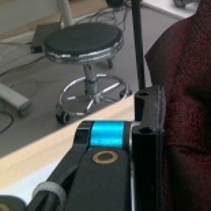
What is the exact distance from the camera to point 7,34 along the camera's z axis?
7.944 ft

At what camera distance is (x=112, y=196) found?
0.194 feet

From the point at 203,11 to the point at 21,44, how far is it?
2.35 meters

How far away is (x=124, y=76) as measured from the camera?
1.70 meters

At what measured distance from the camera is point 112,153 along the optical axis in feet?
0.24

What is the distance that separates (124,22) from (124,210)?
2.44 m

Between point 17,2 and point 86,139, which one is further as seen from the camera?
point 17,2

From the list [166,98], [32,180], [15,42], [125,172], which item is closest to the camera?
[125,172]

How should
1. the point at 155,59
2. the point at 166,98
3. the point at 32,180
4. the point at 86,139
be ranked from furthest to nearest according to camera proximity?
the point at 32,180, the point at 155,59, the point at 166,98, the point at 86,139

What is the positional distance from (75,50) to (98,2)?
1.74 metres

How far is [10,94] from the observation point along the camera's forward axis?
5.378 ft

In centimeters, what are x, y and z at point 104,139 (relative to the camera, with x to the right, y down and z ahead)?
(0.0, 1.0, 8.6)

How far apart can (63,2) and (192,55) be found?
183.3 cm

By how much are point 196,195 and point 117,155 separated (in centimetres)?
2.7

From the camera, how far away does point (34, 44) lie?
220.8cm

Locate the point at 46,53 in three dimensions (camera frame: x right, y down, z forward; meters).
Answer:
(-0.212, -0.194, 1.157)

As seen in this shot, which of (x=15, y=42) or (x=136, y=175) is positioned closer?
(x=136, y=175)

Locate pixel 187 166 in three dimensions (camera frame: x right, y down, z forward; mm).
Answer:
(25, 19, 87)

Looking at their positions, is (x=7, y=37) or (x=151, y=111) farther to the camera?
(x=7, y=37)

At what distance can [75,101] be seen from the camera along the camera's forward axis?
4.995ft

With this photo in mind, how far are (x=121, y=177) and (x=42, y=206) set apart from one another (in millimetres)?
18

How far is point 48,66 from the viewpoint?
78.28 inches

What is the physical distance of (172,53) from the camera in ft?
0.42
